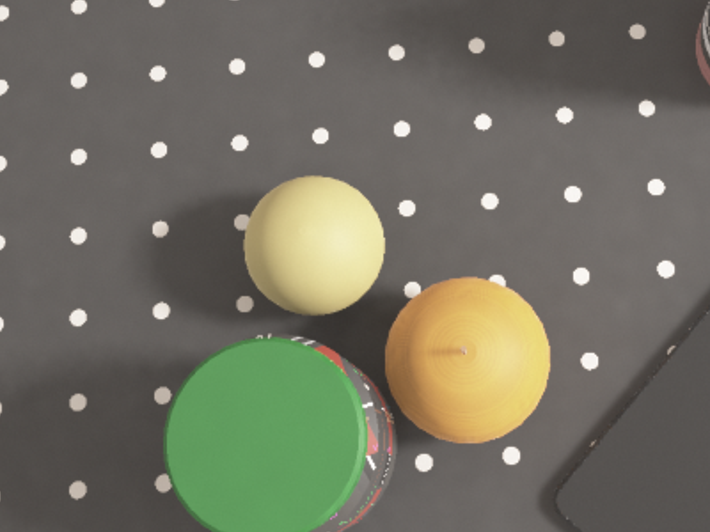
Along the camera's viewing axis, the phone at pixel (702,437) is 21.1 inches out.
Comparing the surface at (689,275) with the surface at (185,476), the object at greater depth is the surface at (689,275).
Between the jar at pixel (277,442) and the surface at (272,87), the one lying at greater depth is the surface at (272,87).
In camera coordinates, the ball at pixel (313,245) has a depth of 20.4 inches.
